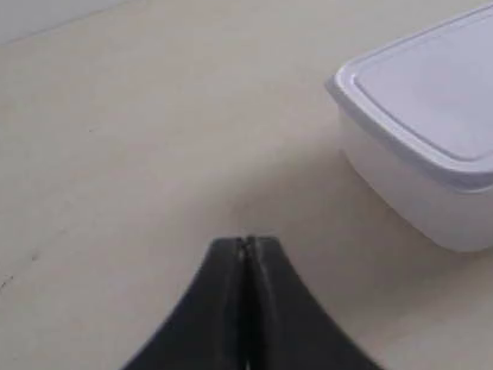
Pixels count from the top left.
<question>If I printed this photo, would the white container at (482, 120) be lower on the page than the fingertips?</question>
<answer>no</answer>
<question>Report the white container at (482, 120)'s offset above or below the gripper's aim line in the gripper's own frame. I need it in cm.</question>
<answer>down by 3.3 cm</answer>
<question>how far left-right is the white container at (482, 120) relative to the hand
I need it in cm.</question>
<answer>right by 12.4 cm</answer>
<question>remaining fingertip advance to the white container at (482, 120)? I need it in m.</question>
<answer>0.184 m</answer>
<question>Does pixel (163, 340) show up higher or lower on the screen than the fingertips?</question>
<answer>lower</answer>
